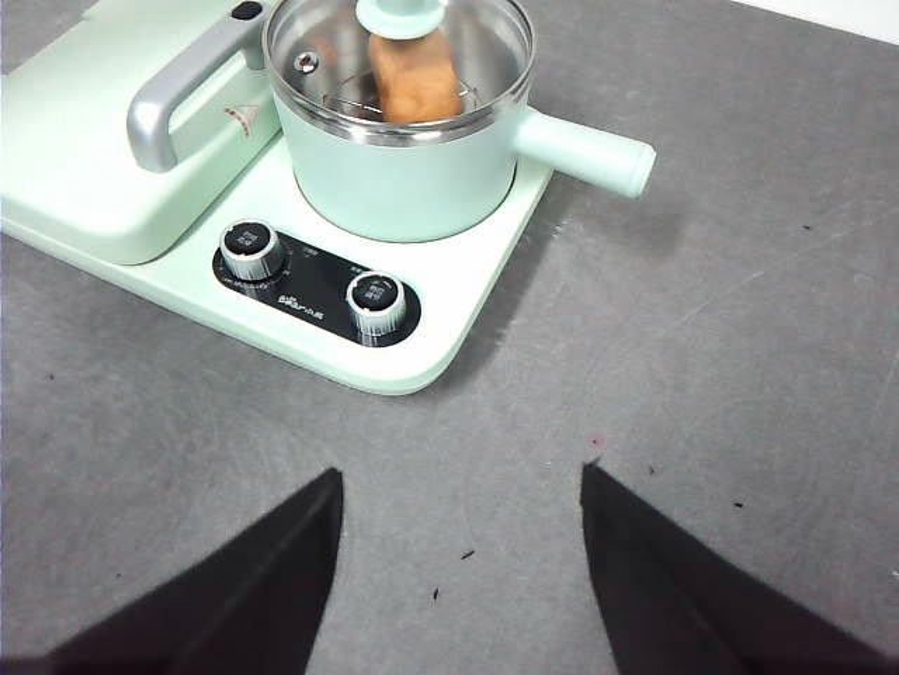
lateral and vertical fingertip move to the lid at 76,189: 8.8 inches to the left / 0.7 inches up.
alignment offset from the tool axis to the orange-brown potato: 1.0 inches to the left / 3.1 inches up.
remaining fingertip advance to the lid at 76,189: 10.7 inches.
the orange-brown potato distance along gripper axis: 11.4 inches.
